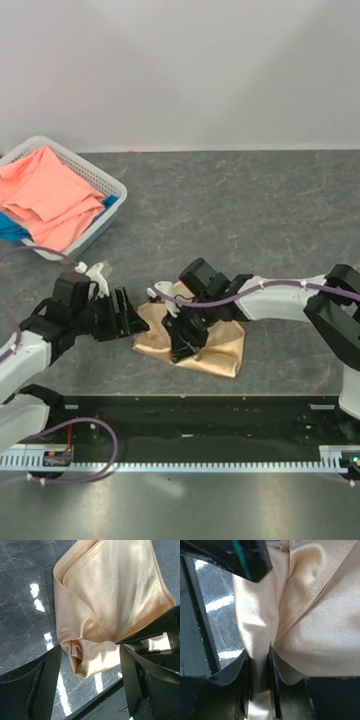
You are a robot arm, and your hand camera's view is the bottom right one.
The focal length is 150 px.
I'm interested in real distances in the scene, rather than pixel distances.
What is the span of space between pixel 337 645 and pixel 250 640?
0.239ft

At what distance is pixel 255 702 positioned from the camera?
12.3cm

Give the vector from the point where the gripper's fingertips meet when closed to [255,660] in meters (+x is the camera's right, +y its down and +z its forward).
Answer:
(-0.001, 0.004, -0.030)

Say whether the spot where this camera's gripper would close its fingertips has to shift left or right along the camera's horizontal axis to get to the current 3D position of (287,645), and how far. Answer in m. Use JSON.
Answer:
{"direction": "right", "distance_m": 0.027}

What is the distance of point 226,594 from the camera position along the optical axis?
169 millimetres

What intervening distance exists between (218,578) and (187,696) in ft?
0.538

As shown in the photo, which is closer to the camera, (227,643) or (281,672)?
(281,672)

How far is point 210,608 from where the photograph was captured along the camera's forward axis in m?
0.185

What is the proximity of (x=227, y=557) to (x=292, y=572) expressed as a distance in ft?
0.260

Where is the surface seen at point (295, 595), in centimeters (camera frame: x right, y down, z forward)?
(2.2, -3.1, 13.0)

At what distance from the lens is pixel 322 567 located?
0.370 feet

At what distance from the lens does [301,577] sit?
124mm

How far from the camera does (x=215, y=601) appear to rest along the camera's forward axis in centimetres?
17.9

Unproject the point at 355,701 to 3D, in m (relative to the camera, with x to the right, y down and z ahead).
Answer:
(0.018, 0.015, 0.032)

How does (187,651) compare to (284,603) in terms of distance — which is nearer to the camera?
(284,603)

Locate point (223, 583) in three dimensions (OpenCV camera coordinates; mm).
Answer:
(-54, -54, 168)

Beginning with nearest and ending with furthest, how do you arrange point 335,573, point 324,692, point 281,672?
point 324,692 < point 281,672 < point 335,573

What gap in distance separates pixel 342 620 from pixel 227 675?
97mm

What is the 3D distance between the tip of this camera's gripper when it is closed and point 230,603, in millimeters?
66

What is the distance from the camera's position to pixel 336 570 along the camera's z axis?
115 millimetres

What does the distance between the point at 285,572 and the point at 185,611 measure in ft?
0.535

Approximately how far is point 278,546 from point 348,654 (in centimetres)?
10.8

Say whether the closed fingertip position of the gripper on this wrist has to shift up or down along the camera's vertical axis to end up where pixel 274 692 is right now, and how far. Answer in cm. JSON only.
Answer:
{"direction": "down", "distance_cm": 2.5}

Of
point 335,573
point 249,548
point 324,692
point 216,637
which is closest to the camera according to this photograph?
point 324,692

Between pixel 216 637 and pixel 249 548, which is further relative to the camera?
pixel 216 637

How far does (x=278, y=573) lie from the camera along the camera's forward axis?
0.120 metres

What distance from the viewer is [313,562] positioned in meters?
0.115
